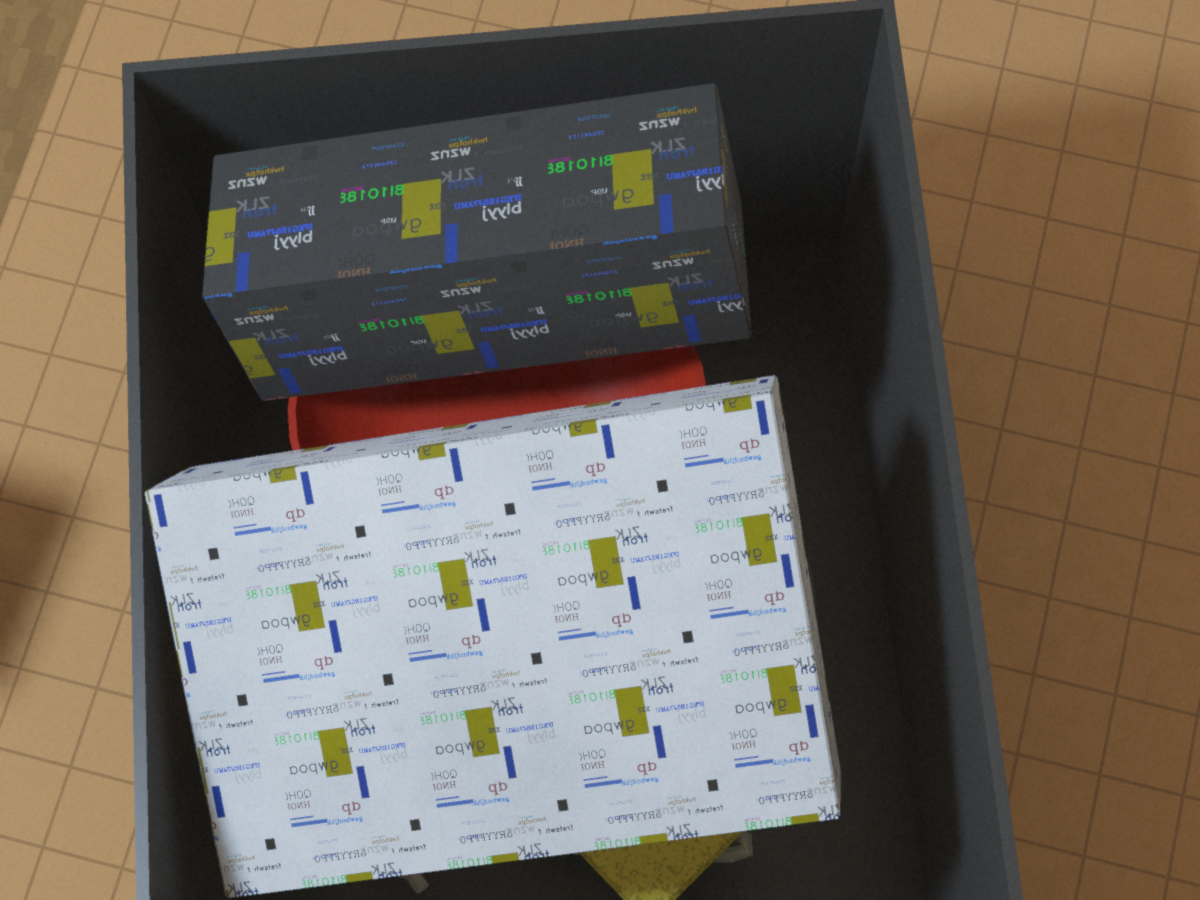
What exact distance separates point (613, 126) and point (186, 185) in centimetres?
22.1

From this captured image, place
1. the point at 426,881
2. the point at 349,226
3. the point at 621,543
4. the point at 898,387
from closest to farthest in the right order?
1. the point at 621,543
2. the point at 349,226
3. the point at 898,387
4. the point at 426,881

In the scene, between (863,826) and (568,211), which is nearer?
(568,211)

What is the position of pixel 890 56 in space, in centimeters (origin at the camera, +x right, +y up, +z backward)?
(11.2, 15.1, -86.7)

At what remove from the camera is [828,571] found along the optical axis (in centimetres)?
102.5

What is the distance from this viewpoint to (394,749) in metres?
0.81

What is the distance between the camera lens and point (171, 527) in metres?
0.80

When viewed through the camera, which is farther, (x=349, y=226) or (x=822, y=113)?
(x=822, y=113)

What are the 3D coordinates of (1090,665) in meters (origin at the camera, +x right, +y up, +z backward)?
(0.220, -0.097, -1.014)

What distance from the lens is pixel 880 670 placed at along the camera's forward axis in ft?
3.31

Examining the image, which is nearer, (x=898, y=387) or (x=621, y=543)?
(x=621, y=543)

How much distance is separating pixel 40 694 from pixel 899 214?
0.45m

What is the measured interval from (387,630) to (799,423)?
309mm

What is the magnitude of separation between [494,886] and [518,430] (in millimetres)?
275

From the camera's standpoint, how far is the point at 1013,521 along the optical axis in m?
1.04

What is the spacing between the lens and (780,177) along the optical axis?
3.309 ft

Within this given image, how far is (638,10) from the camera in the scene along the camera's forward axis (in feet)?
3.70

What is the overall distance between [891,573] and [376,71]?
0.32 m

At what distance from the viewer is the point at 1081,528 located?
3.395 feet

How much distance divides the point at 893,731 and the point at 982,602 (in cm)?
7.4

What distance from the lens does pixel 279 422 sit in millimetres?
1055

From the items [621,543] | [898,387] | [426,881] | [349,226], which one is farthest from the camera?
[426,881]

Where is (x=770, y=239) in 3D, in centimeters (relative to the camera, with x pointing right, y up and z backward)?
(8.1, 10.0, -107.2)
